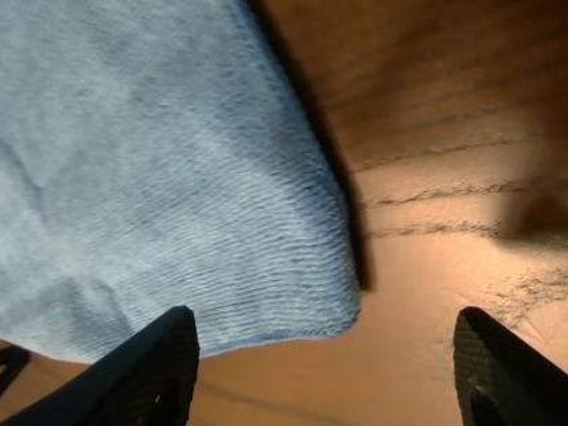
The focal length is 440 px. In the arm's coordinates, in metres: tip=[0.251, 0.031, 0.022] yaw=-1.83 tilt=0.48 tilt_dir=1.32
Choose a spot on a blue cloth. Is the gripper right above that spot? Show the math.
Blue cloth: pixel (104, 150)
Going straight down, the gripper lands at: (379, 256)
Gap right in the picture ≈ -0.112 m
Gap up in the picture ≈ 0.010 m
Picture right, in the arm's axes = (cos(yaw), sin(yaw)) = (cos(-1.83), sin(-1.83)) = (-0.256, -0.967)
Picture up, in the arm's axes = (-sin(yaw), cos(yaw)) = (0.967, -0.256)
Move = gap right · picture right + gap up · picture up = -0.112 · (-0.256, -0.967) + 0.010 · (0.967, -0.256) = (0.038, 0.106) m
New position = tip + move = (0.251, 0.031) + (0.038, 0.106) = (0.289, 0.137) m
Length of the move = √(0.038² + 0.106²) = 0.113 m
Lined up (within 0.02 m)? 0.113 ≥ 0.02, so no
